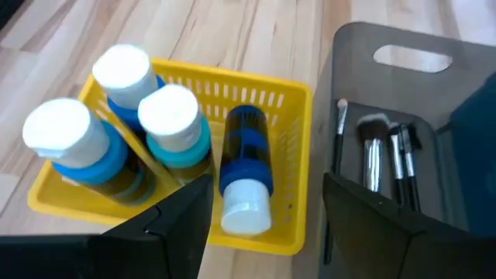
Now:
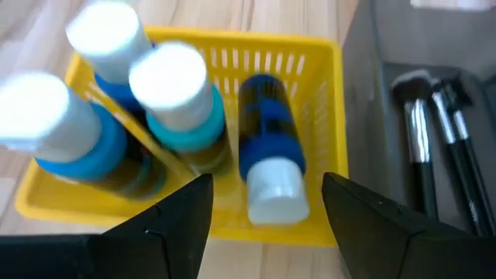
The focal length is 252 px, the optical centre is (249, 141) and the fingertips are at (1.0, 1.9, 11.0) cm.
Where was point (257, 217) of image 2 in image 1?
[228, 226]
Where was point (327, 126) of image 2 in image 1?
[295, 155]
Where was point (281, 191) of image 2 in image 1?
[250, 207]
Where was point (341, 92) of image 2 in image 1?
[309, 127]
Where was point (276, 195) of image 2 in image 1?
[245, 209]
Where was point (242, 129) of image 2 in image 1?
[225, 150]
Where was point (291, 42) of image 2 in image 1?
[272, 82]
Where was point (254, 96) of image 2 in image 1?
[238, 124]
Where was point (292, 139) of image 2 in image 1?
[265, 164]
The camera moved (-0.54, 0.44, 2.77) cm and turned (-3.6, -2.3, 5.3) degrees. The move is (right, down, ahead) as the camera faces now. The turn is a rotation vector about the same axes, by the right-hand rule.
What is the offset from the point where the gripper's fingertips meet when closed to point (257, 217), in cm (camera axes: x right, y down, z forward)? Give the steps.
Same point in image 1: (228, 226)
Lens distortion: small
Without the rotation = (228, 226) rotated by (3.6, 2.3, -5.3) degrees = (245, 210)
Shift in x = 245 - 257 = -12 px
Pixels from centre = 245 - 249 = -4 px
Depth = (focal length × move right - pixels from centre × move ahead) / shift = (252 × (-0.54) - (-4) × 2.77) / (-12) = (-136.08 - (-11.08)) / (-12) = -125 / (-12) = 10.4 cm
Right of the camera = (x - centre x) × depth / focal length = (257 - 249) × 10.4 / 252 = 0.3 cm
Down from the camera = (y - centre y) × depth / focal length = (217 - 141) × 10.4 / 252 = 3.1 cm
Offset = (right, down, depth) - fingertips = (0.3, 3.1, 10.4) - (1.0, 1.9, 11.0) = (-0.7, 1.2, -0.6) cm
Would the fingertips close on that exact spot? yes
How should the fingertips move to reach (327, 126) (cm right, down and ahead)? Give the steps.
Same point in image 1: (295, 155)
Lens distortion: small
Without the rotation = (295, 155) rotated by (3.6, 2.3, -5.3) degrees = (306, 134)
Shift in x = 306 - 327 = -21 px
Pixels from centre = 306 - 249 = 57 px
Depth = (focal length × move right - pixels from centre × move ahead) / shift = (252 × (-0.54) - 57 × 2.77) / (-21) = (-136.08 - 157.89) / (-21) = -293.97 / (-21) = 14.0 cm
Right of the camera = (x - centre x) × depth / focal length = (327 - 249) × 14.0 / 252 = 4.3 cm
Down from the camera = (y - centre y) × depth / focal length = (126 - 141) × 14.0 / 252 = -0.8 cm
Offset = (right, down, depth) - fingertips = (4.3, -0.8, 14.0) - (1.0, 1.9, 11.0) = (3.3, -2.7, 3.0) cm
Would the fingertips close on that exact spot? no
